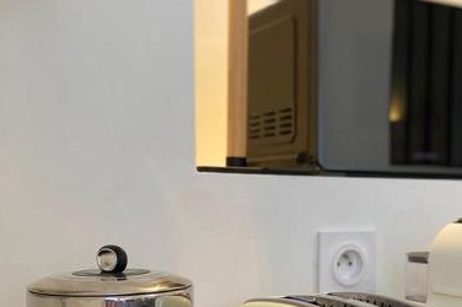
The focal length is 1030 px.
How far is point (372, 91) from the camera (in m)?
1.156
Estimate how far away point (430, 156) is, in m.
1.212
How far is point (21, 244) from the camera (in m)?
0.920
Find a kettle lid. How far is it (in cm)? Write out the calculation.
Pixel: (109, 279)
Edge pixels: (28, 286), (188, 279)
Span in the image = sqrt((188 - 28)^2 + (286 - 279)^2) = 160 px
Actual span ≈ 12.6 cm
Depth = focal length * actual span / span in the image = 1030 * 12.6 / 160 = 81.1 cm
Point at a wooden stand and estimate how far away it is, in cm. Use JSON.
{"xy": [237, 34], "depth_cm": 111.2}
